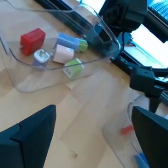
the red block at <32, 40> left-right relation to gripper - Left
Cam-frame fingertip up/down to face the red block at <32, 40> - Up
end effector approach offset of the red block at <32, 40> - 26 cm
